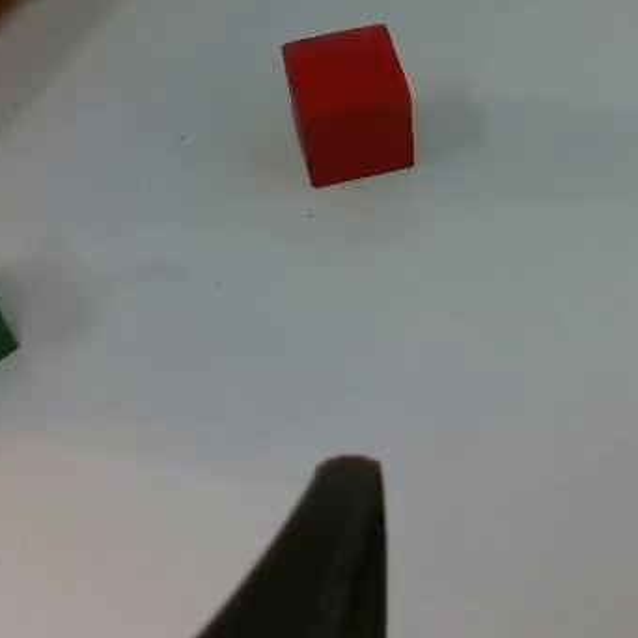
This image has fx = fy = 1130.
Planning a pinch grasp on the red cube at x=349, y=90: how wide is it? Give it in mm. Just about 50 millimetres.
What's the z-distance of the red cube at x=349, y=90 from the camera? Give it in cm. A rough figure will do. Its depth is about 49 centimetres.
